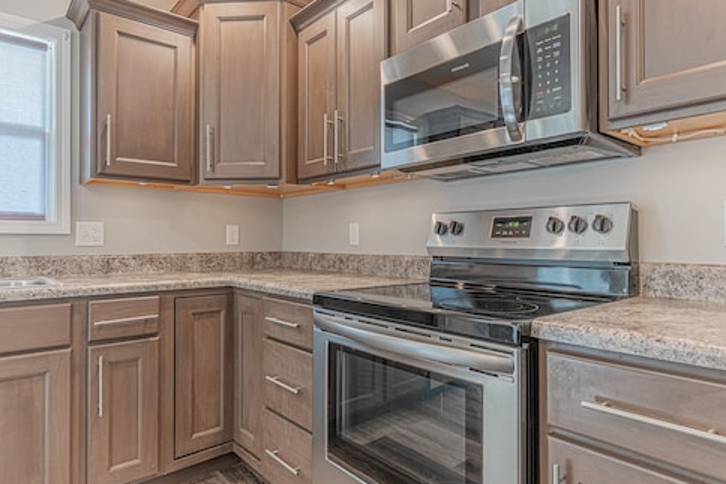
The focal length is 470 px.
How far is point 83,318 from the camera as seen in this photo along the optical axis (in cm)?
184

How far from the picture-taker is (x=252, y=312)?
2054mm

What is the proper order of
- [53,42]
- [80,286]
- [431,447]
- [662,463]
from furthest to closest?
[53,42] > [80,286] > [431,447] > [662,463]

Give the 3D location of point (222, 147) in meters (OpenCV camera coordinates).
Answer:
(-0.71, -0.48, 2.38)

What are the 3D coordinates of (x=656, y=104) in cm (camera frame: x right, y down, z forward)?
(73, -34, 114)

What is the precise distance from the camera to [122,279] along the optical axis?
7.10ft

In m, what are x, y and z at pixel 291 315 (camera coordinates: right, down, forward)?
(-0.27, 0.28, 1.80)

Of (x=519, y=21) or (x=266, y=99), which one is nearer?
(x=519, y=21)

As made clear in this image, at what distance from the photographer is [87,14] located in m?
2.18

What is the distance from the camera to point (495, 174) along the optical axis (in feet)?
5.98

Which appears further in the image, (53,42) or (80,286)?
(53,42)

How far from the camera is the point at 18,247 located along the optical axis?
86.1 inches

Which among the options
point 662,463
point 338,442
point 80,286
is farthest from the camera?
point 80,286

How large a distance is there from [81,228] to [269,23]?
1.39m

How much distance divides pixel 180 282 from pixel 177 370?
391 mm

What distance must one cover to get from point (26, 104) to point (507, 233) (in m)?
2.32

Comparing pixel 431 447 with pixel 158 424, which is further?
pixel 158 424

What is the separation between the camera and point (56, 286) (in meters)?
1.84

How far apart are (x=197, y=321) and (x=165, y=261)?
628mm

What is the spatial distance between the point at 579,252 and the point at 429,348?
2.09 ft

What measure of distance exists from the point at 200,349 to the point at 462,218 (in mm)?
1308

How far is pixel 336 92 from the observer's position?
6.89 feet

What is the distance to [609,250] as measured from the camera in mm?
1407
